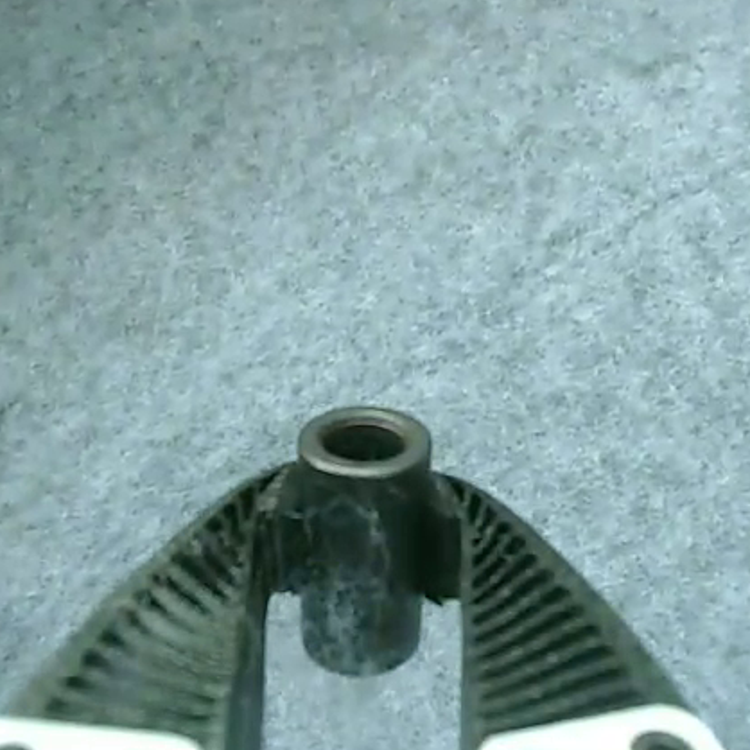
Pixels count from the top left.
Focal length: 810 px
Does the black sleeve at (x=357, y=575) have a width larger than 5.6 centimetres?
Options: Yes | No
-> No
